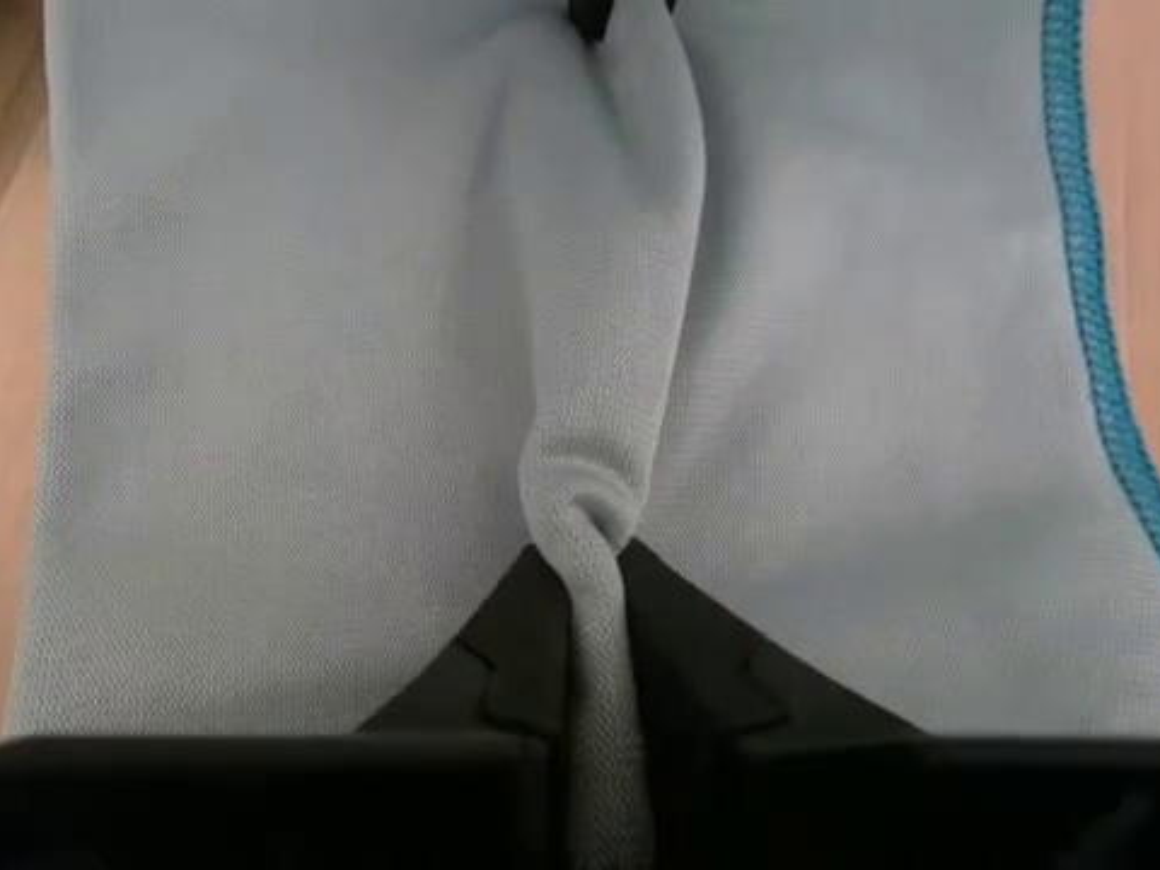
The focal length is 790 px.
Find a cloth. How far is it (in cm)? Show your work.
Position in the image: (511, 286)
Edges: (47, 432), (1134, 432)
Size in pixels = 1134 − 47 = 1087 px
Actual size ≈ 14.0 cm
Distance from the camera = focal length × actual size / size in pixels = 790 × 14.0 / 1087 = 10.2 cm
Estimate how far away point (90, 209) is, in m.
0.11
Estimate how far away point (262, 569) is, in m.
0.10
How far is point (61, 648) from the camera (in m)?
0.09
